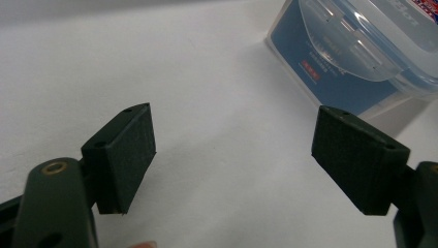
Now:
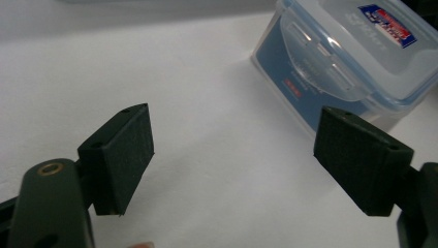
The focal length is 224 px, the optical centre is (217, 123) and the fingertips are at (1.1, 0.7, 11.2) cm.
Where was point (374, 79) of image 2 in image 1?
[406, 55]
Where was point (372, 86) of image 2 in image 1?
[403, 63]
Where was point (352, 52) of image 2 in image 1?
[381, 27]
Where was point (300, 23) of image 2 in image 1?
out of view
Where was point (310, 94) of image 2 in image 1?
[330, 76]
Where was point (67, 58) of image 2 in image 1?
[72, 42]
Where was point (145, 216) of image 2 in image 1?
[148, 214]
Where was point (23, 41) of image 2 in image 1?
[26, 25]
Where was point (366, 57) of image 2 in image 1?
[396, 32]
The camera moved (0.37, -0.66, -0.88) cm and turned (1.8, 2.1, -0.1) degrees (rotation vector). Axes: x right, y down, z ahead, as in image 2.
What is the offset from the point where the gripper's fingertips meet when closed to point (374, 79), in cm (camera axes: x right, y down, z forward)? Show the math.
Same point in image 1: (406, 55)
Lens distortion: small
Without the rotation = (406, 55) rotated by (-1.8, -2.1, 0.1) degrees = (391, 65)
Parallax in x = 391 - 374 = 17 px
Pixels from centre = 391 - 217 = 174 px
Depth = (focal length * move right - pixels from centre * move ahead) / parallax = (224 * 0.37 - 174 * (-0.88)) / 17 = (82.88 - (-153.12)) / 17 = 236 / 17 = 13.9 cm
Right of the camera = (x - centre x) * depth / focal length = (374 - 217) * 13.9 / 224 = 9.7 cm
Down from the camera = (y - centre y) * depth / focal length = (79 - 123) * 13.9 / 224 = -2.7 cm
From the fingertips = (right, down, depth) - fingertips = (9.7, -2.7, 13.9) - (1.1, 0.7, 11.2) = (8.6, -3.4, 2.7) cm
If I closed now, would that point be between the fingertips? no
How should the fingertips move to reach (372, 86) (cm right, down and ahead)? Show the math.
Same point in image 1: (403, 63)
Lens distortion: small
Without the rotation = (403, 63) rotated by (-1.8, -2.1, 0.1) degrees = (388, 72)
Parallax in x = 388 - 372 = 16 px
Pixels from centre = 388 - 217 = 171 px
Depth = (focal length * move right - pixels from centre * move ahead) / parallax = (224 * 0.37 - 171 * (-0.88)) / 16 = (82.88 - (-150.48)) / 16 = 233.36 / 16 = 14.6 cm
Right of the camera = (x - centre x) * depth / focal length = (372 - 217) * 14.6 / 224 = 10.1 cm
Down from the camera = (y - centre y) * depth / focal length = (86 - 123) * 14.6 / 224 = -2.4 cm
From the fingertips = (right, down, depth) - fingertips = (10.1, -2.4, 14.6) - (1.1, 0.7, 11.2) = (9.0, -3.1, 3.4) cm
If I closed now, would that point be between the fingertips? no
